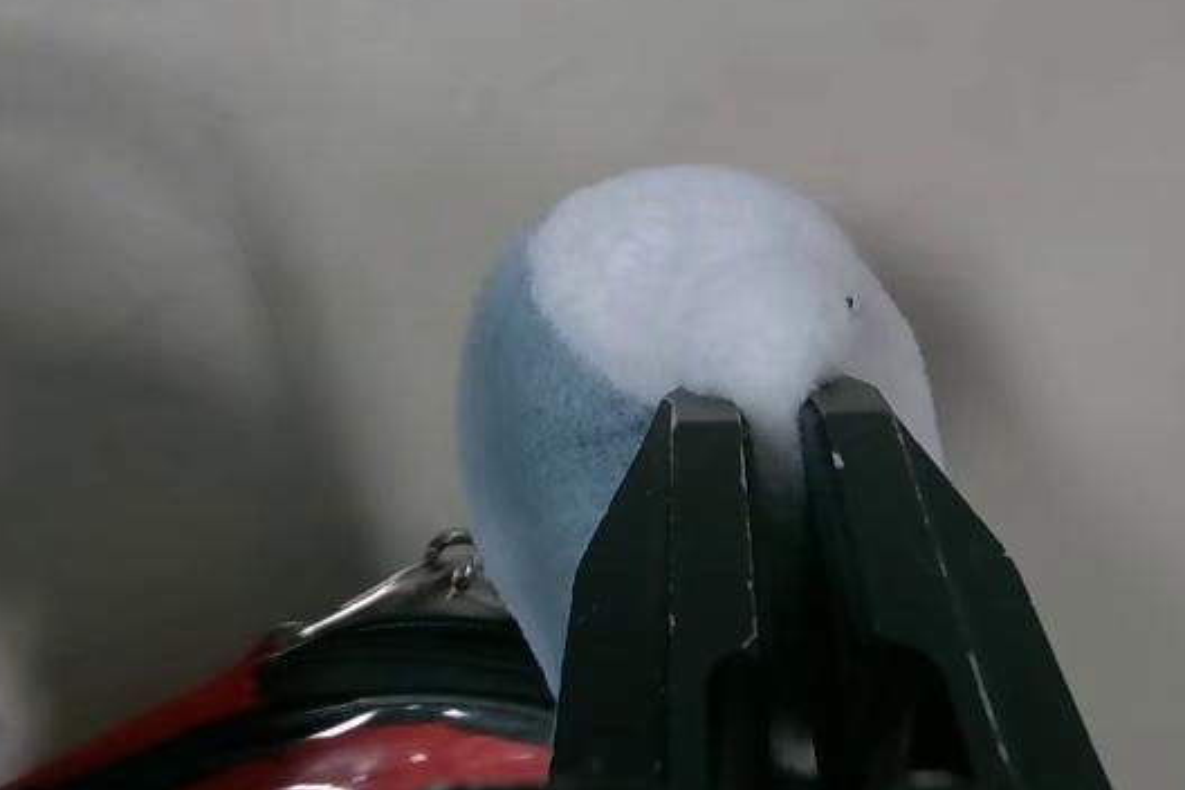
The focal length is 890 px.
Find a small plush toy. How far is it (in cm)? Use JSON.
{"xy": [701, 279], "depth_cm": 10.0}
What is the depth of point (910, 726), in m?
0.063
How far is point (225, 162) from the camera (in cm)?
17.5
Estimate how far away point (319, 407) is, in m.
0.174
